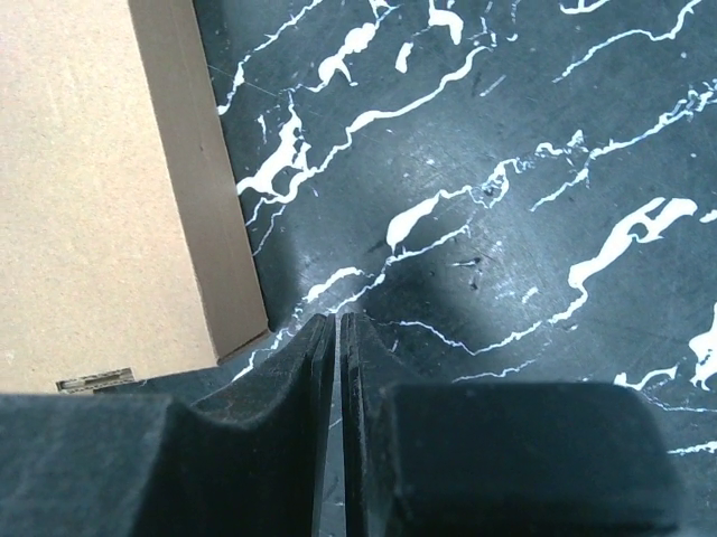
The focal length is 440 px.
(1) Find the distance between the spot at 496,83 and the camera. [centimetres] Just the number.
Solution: 16.8
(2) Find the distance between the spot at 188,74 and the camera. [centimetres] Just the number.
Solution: 16.5
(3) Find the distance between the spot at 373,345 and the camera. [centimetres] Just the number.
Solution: 11.4
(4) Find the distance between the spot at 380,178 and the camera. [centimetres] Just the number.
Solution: 17.8
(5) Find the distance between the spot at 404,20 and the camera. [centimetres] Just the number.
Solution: 17.0
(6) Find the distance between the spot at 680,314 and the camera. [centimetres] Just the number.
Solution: 16.7
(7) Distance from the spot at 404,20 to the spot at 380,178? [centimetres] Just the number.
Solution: 6.1
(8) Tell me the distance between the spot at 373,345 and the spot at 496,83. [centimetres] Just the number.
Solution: 11.7
